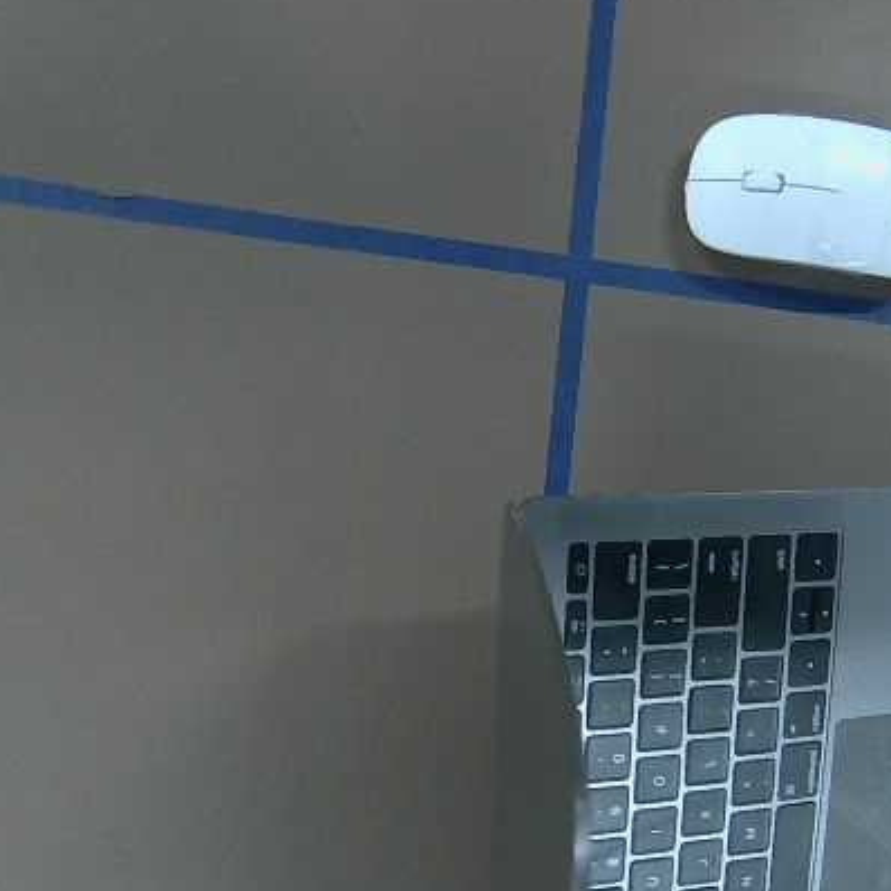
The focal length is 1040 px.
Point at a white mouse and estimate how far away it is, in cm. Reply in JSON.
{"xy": [816, 193], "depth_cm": 40.6}
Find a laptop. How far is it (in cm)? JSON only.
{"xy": [766, 708], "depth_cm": 36.4}
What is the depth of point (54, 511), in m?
0.392
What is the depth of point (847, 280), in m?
0.427
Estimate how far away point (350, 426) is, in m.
0.407
